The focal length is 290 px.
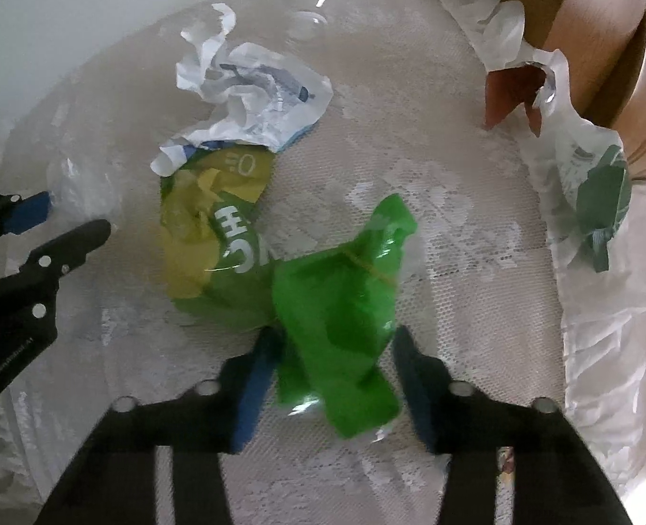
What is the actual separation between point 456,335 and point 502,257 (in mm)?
43

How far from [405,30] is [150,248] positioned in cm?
19.4

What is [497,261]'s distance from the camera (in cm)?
11.7

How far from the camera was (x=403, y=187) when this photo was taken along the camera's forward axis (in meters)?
0.12

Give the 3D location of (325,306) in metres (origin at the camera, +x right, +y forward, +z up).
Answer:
(0.001, 0.088, -0.013)

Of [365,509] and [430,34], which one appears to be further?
[430,34]

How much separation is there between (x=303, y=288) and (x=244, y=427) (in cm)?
4.5

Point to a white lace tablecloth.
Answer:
[453, 213]

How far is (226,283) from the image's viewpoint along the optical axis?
0.10m

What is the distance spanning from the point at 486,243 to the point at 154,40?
0.26 meters

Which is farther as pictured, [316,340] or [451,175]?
[451,175]

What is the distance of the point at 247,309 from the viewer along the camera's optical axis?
0.11 metres

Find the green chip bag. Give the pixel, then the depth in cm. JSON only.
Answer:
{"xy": [335, 308], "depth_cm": 8.7}

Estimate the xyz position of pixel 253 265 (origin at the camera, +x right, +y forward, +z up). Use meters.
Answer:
(-0.026, 0.108, -0.001)

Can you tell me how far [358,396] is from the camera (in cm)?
9.0

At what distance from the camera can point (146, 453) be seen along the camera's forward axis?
0.175 feet

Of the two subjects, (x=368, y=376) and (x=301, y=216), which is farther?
(x=301, y=216)

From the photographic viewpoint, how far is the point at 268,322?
0.12 metres

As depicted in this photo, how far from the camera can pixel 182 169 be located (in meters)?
0.11
